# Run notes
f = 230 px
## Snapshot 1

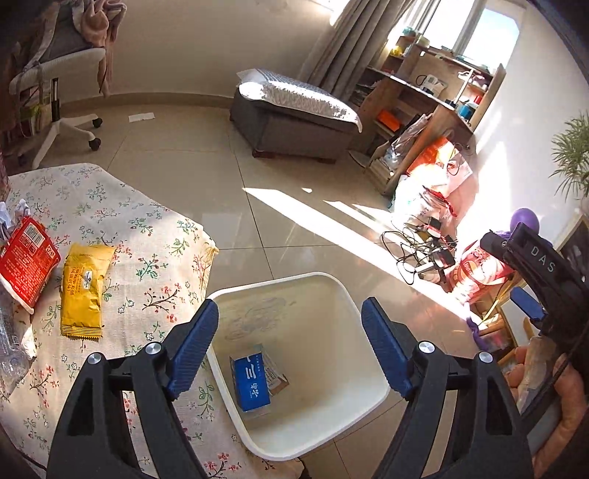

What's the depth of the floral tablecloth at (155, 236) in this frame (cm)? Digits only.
27.7
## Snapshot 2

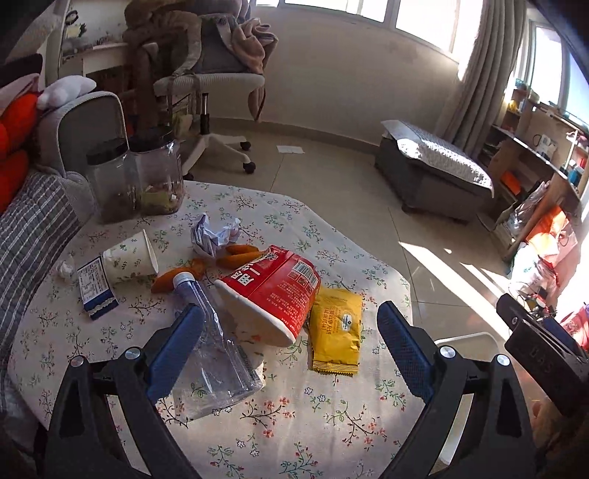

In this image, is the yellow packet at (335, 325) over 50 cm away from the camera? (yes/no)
No
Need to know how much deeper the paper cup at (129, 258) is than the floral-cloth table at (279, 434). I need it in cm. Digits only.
8.6
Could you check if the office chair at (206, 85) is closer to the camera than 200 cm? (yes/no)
Yes
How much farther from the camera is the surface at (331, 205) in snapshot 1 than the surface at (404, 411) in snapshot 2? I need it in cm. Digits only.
79.3
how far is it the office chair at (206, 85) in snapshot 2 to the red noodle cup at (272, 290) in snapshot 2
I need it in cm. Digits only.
83.8
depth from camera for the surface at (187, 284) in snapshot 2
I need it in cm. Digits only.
25.3
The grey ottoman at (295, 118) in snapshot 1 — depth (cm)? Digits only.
94.4
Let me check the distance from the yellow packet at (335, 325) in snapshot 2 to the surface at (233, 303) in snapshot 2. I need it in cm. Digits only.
13.1
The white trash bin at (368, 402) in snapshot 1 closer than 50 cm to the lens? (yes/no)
Yes
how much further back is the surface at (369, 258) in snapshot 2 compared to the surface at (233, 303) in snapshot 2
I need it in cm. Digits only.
17.8
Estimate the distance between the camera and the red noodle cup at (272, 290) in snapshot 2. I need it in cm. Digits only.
22.8
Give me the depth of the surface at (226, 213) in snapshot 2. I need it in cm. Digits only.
43.0
